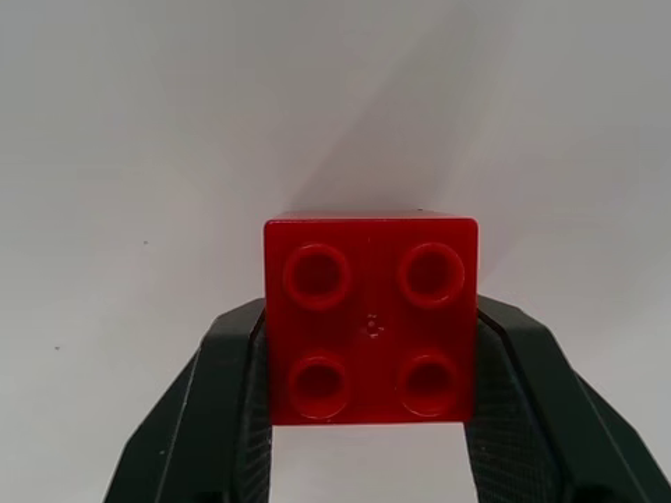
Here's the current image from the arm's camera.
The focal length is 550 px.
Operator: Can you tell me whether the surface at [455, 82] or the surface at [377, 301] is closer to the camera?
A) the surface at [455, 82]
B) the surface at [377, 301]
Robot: B
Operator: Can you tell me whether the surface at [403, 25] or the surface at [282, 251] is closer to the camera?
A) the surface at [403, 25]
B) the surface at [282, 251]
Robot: B
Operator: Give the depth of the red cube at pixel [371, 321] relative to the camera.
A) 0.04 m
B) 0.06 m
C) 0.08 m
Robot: C
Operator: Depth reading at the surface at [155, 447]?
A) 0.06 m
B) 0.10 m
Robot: A
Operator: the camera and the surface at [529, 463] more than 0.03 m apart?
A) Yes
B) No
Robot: A
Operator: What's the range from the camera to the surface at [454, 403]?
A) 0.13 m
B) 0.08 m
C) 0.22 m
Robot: B
